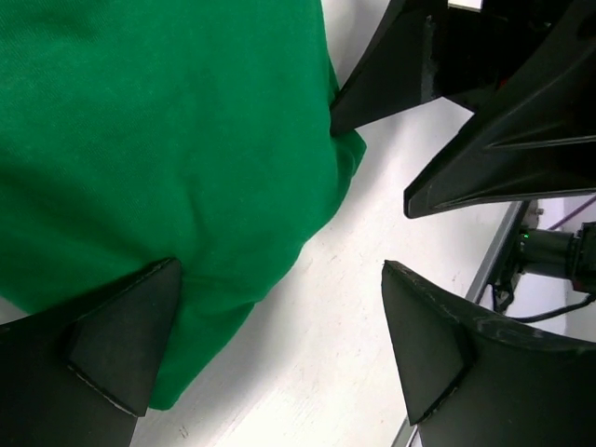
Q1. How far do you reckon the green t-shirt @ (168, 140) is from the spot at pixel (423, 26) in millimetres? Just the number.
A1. 147

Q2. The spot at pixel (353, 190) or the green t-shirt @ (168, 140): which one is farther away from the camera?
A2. spot at pixel (353, 190)

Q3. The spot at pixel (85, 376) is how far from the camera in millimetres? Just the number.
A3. 85

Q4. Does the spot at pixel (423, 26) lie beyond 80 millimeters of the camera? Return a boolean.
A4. true

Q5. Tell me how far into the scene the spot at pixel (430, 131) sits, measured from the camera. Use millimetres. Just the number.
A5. 294

